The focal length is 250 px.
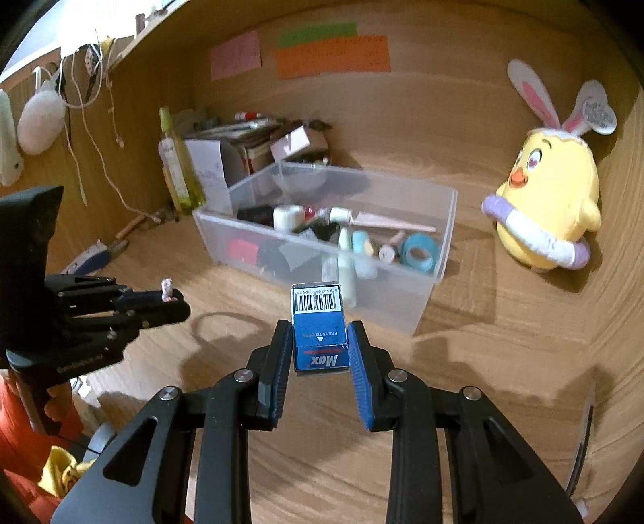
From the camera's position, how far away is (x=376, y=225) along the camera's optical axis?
0.293 meters

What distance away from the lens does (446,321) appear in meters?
0.203

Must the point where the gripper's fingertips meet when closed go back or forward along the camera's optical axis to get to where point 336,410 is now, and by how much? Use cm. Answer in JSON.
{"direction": "forward", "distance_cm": 2.9}

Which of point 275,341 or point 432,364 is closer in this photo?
point 275,341

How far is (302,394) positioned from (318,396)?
0.50 inches

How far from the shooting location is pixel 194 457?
12.4cm

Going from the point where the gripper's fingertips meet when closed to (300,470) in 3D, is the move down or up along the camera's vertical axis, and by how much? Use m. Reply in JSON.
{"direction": "down", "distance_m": 0.098}

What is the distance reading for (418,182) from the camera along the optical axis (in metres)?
0.258

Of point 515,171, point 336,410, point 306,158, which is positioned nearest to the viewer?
point 336,410

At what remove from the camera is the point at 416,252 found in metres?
0.242

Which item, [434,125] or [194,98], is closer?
[434,125]

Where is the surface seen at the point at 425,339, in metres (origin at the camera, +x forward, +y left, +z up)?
(0.193, -0.093, -0.061)

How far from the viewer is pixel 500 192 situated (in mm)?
288

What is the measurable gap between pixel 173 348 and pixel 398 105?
433 mm

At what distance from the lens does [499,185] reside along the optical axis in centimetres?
29.9

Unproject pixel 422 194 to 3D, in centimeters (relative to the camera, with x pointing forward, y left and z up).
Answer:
(26.5, -12.4, 8.6)

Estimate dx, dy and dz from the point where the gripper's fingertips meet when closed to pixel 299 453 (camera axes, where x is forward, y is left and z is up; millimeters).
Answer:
(6, 13, -89)

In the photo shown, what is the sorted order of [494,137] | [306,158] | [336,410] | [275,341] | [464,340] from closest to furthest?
[275,341], [336,410], [464,340], [494,137], [306,158]

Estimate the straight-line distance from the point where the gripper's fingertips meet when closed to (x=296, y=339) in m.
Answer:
0.015

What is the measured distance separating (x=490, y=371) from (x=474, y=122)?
32.7 cm

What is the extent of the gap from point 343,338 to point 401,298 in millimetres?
75

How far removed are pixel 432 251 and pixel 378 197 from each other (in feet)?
0.356

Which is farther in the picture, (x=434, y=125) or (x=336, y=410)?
(x=434, y=125)

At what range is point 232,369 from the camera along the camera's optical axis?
7.51 inches

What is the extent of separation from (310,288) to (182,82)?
24.28 inches

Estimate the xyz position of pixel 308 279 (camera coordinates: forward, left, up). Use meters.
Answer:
(0.223, 0.007, -0.010)

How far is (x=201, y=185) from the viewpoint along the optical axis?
16.33 inches
